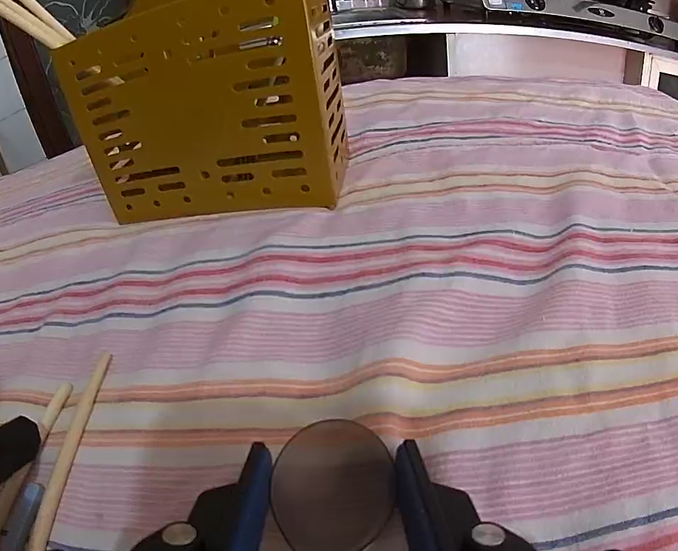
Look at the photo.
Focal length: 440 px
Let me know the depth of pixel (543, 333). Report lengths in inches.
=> 5.8 inches
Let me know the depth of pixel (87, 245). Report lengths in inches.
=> 9.8 inches
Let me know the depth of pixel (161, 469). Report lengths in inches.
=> 4.9 inches
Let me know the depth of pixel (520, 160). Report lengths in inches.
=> 10.0 inches
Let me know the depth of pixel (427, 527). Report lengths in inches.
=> 2.9 inches
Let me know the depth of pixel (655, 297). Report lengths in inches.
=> 6.0 inches
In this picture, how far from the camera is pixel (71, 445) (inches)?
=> 5.3 inches
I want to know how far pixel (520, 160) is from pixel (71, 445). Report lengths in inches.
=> 11.1 inches
